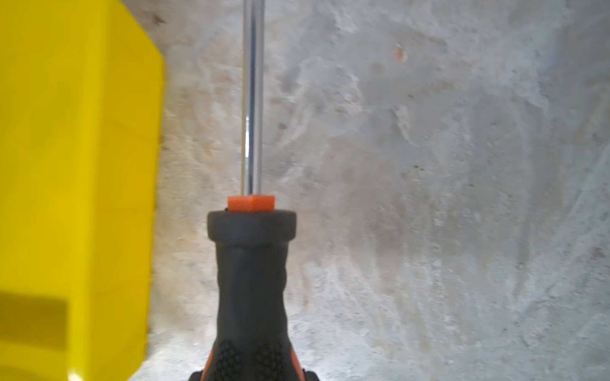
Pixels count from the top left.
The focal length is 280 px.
distance from camera to the spot at pixel column 550, row 168?
Maybe 0.206 m.
How far is the spot at pixel column 416, row 183 from the spot at pixel column 589, row 211?
Best guess: 0.100 m.
Is the spot at pixel column 213, row 48 more distant from the camera than 0.1 m?
Yes.
Estimate the camera's range to the spot at pixel column 416, row 183.
Its depth is about 0.205 m.
Guess how far the spot at pixel column 528, row 292 is from the lens.
0.198 m or so.
